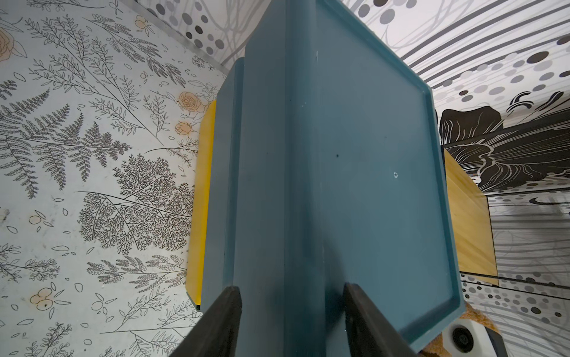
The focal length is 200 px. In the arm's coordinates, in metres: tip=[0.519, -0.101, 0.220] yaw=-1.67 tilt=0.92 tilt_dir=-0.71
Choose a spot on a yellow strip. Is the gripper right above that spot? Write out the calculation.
Yellow strip: pixel (194, 268)
Going straight down, the gripper lands at: (288, 292)
Error right in the image ~ -0.008 m
Error up in the image ~ -0.008 m, ignoring height (the point only appears above the landing spot because of the viewpoint)
Image right, in the arm's axes = (cos(yaw), sin(yaw)) = (cos(-1.67), sin(-1.67)) = (-0.099, -0.995)
Image up, in the arm's axes = (-sin(yaw), cos(yaw)) = (0.995, -0.099)
Move = error right * image right + error up * image up = -0.008 * (-0.099, -0.995) + (-0.008) * (0.995, -0.099) = (-0.007, 0.009) m
Target = tip + move = (0.519, -0.101) + (-0.007, 0.009) = (0.512, -0.092) m
Distance to move = sqrt((-0.007)**2 + 0.009**2) = 0.011 m
Lined up (within 0.02 m)? 0.011 < 0.02, so yes
